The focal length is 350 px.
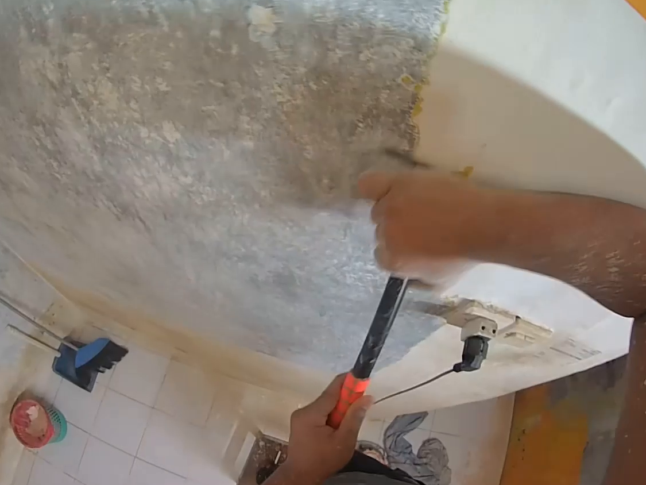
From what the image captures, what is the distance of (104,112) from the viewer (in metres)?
0.304

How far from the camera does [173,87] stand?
267 millimetres

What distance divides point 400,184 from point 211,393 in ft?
5.701

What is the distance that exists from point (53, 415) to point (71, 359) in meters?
0.347

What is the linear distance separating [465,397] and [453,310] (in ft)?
1.659

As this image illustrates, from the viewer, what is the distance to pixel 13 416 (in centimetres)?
108.7

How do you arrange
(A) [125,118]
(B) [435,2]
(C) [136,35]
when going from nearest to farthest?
(B) [435,2] → (C) [136,35] → (A) [125,118]

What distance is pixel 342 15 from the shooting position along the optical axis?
0.189m

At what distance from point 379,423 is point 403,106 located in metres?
1.891

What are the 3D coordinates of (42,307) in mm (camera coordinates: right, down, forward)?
(-1395, 312, 1344)

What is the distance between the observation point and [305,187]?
1.143ft

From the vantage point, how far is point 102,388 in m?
1.506

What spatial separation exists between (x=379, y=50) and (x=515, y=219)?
14.6cm

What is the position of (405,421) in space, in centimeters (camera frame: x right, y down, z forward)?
(50.2, 98.6, 178.4)

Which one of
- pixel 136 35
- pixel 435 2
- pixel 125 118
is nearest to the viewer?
pixel 435 2

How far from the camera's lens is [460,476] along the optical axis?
1.701 meters

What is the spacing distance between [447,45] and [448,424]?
6.799ft

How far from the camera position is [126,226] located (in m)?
0.537

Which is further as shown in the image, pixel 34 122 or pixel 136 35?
pixel 34 122

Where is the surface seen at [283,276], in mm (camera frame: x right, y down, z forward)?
(-60, 51, 534)

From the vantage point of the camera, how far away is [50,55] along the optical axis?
234 mm
